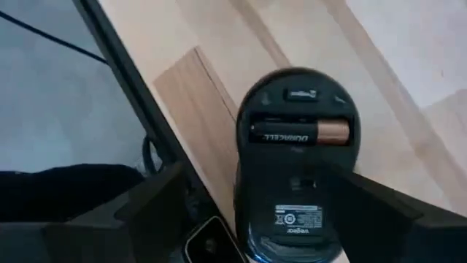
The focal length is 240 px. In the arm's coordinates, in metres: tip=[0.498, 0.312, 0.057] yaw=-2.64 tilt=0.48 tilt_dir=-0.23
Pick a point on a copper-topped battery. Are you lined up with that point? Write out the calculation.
Copper-topped battery: pixel (333, 128)
Where the gripper would land: (253, 171)
Offset right in the image ≈ 0.034 m
Offset up in the image ≈ 0.020 m
Image right, in the arm's axes = (cos(yaw), sin(yaw)) = (cos(-2.64), sin(-2.64)) = (-0.877, -0.481)
Image up, in the arm's axes = (-sin(yaw), cos(yaw)) = (0.481, -0.877)
Move = offset right × image right + offset up × image up = 0.034 × (-0.877, -0.481) + 0.020 × (0.481, -0.877) = (-0.020, -0.034) m
New position = tip + move = (0.498, 0.312) + (-0.020, -0.034) = (0.478, 0.278) m
Length of the move = √((-0.020)² + (-0.034)²) = 0.039 m
Lined up (within 0.02 m)? 0.039 ≥ 0.02, so no
